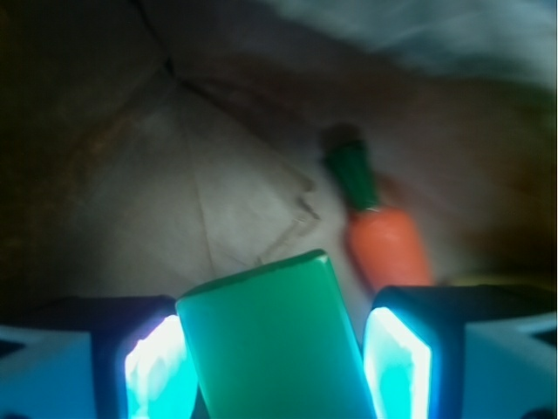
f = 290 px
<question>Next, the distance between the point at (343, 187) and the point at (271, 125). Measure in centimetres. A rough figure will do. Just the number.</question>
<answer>4</answer>
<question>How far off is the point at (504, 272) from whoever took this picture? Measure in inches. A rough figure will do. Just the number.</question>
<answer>5</answer>
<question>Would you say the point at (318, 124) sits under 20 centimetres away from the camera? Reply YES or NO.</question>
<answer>YES</answer>
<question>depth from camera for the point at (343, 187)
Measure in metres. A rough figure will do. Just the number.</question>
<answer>0.13</answer>
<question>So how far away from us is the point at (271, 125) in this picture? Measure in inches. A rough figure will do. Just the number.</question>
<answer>5</answer>
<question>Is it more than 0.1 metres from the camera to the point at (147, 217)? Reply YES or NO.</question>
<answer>YES</answer>
